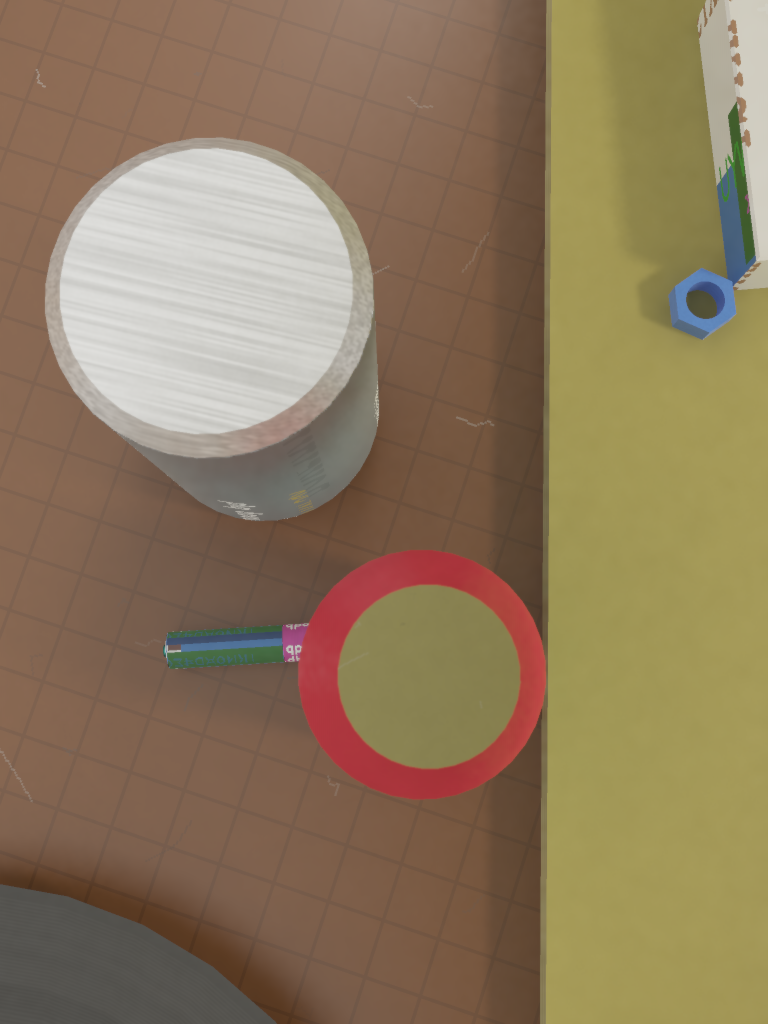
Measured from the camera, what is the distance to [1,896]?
1.096 ft

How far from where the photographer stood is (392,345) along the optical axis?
14.71 inches

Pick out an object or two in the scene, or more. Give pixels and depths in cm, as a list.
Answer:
- bottle (422,674): 20.9 cm
- nut (710,286): 35.6 cm

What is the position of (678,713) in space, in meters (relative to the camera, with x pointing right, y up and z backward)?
(0.081, -0.055, -0.347)

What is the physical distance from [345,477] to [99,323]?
0.367ft

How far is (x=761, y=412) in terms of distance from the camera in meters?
0.357

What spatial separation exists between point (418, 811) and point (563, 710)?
5.1cm

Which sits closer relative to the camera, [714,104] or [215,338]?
[215,338]

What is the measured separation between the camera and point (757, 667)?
1.143 ft

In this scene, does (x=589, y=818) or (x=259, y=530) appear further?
(x=259, y=530)

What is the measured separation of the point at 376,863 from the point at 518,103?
0.227 meters

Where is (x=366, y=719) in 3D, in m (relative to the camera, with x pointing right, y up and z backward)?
(-0.003, -0.034, -0.208)

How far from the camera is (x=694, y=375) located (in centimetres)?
35.8

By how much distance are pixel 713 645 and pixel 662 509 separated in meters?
0.040

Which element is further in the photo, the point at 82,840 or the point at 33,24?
the point at 33,24

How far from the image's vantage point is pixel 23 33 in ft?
1.265

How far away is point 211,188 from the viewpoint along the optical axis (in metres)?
0.253

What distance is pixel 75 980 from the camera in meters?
0.339
